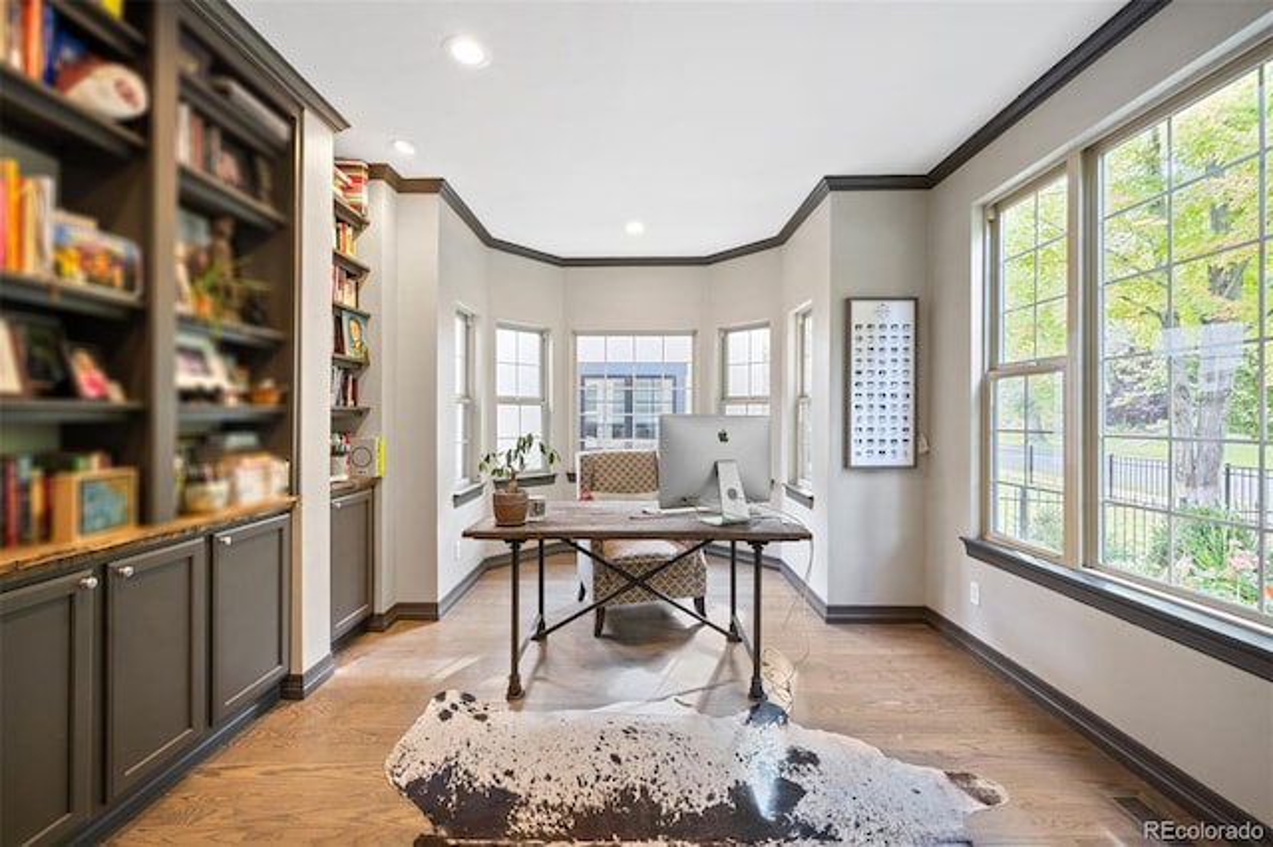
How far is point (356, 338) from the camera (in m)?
3.054
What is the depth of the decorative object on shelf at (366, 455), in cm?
316.4
